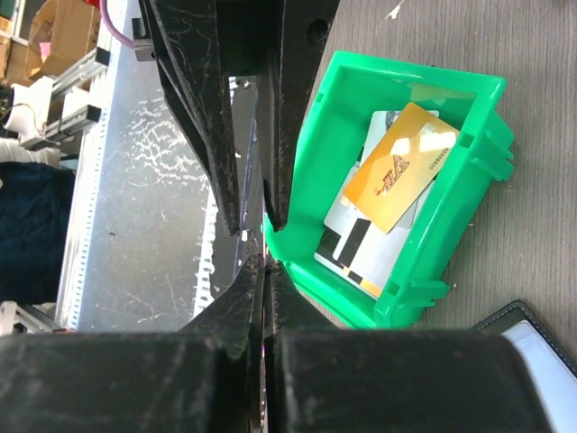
Input: camera to the spot at column 174, row 132 distance pls
Output: 54.5 centimeters
Input: Please tell me the depth of the spot at column 114, row 178 as seen from the camera.
Output: 65.2 centimeters
Input: How long would a straight line from the spot at column 114, row 178 to the spot at column 555, row 359 be?
Output: 63.6 centimeters
